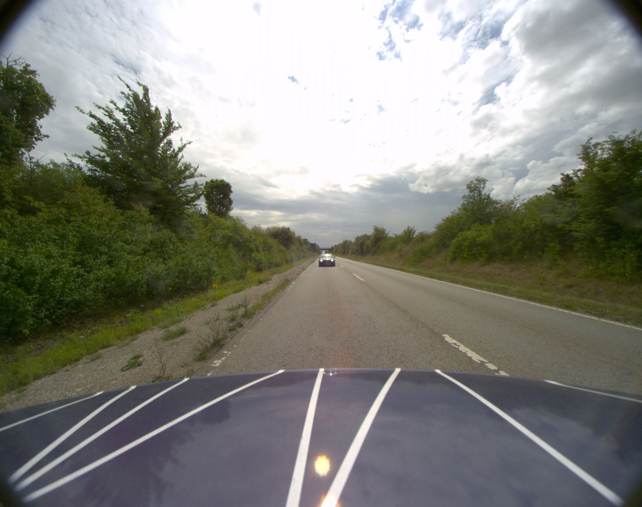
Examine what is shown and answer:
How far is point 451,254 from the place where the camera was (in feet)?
60.9

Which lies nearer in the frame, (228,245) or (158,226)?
(158,226)

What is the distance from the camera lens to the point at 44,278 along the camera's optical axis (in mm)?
4335

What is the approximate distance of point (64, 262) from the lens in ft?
17.2

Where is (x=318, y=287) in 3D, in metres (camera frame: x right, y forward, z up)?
(-0.20, 10.66, -1.48)

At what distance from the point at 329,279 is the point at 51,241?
10.8m

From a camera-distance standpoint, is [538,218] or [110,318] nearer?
[110,318]

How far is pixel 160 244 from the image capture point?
29.4 ft

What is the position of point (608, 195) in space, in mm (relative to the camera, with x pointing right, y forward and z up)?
(11526, 9073, 2427)

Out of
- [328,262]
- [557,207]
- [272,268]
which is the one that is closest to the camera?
[557,207]

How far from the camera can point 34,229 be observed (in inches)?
225

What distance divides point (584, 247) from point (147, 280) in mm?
16280

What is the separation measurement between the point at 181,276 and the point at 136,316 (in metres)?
2.27

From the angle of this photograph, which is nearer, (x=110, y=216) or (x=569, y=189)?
(x=110, y=216)

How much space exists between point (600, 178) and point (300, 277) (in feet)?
47.2

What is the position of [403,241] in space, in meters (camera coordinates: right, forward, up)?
(13.21, 36.61, 2.35)

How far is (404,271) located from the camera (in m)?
17.1

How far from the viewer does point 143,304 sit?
22.8ft

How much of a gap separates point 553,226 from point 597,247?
2.63 meters

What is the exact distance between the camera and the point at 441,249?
73.9 ft

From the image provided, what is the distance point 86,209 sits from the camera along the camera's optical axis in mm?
7316

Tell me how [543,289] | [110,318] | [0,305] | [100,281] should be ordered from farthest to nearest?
[543,289]
[110,318]
[100,281]
[0,305]

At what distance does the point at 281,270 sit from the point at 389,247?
1002 inches
